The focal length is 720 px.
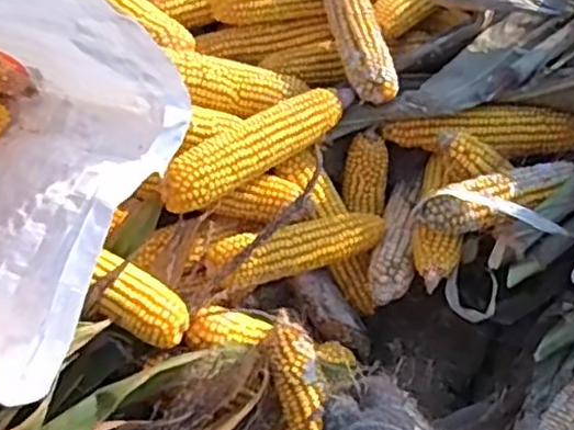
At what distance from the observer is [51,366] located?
58.3 cm

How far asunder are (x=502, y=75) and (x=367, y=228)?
0.683 feet

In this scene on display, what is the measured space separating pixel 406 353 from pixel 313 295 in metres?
0.11

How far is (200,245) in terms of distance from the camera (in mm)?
714

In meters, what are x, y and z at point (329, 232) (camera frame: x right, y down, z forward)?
(0.043, 0.017, 0.716)

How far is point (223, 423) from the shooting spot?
2.135ft

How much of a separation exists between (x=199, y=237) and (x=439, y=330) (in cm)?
26.8

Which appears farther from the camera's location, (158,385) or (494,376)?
(494,376)

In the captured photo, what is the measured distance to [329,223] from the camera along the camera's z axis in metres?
0.72

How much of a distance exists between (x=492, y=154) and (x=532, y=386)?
0.747 ft

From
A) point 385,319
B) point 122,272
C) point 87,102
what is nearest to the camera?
point 122,272

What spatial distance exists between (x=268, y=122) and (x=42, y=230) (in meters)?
0.23

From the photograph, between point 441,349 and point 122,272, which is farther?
point 441,349

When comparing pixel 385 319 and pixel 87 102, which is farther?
pixel 385 319

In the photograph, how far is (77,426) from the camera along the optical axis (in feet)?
2.03

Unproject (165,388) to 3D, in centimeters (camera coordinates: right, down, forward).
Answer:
(-10.9, 15.6, 65.4)

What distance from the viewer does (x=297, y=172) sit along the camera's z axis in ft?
2.45

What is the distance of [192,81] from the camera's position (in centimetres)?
72.4

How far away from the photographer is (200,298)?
2.267 feet

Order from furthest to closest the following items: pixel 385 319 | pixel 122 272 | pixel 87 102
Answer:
1. pixel 385 319
2. pixel 87 102
3. pixel 122 272

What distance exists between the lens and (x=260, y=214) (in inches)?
28.49

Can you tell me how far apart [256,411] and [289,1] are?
1.443 feet

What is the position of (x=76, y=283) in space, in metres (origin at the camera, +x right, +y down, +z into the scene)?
(-0.169, 0.055, 0.592)
